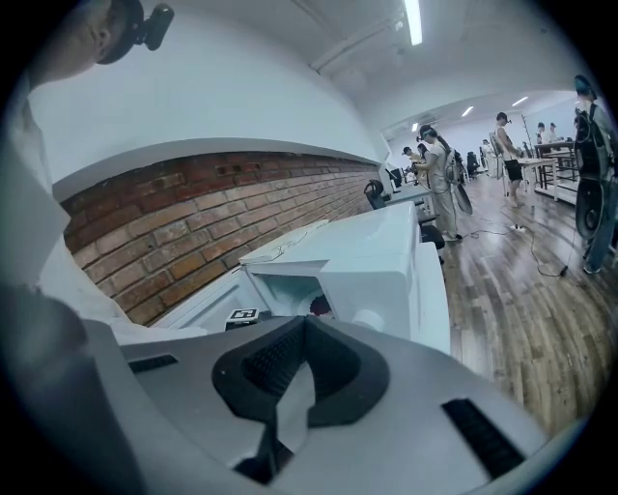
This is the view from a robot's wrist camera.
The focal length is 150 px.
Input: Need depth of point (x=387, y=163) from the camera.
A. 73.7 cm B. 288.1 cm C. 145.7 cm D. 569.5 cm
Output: B
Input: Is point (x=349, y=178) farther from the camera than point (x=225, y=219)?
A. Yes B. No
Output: A
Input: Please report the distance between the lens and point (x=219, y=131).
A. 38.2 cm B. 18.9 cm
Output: A
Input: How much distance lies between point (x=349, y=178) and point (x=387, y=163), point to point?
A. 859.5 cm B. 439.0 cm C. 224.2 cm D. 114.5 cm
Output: C
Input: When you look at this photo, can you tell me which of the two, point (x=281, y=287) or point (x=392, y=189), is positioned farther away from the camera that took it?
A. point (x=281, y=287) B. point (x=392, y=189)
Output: B
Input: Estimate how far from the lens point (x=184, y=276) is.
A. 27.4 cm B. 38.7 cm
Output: B
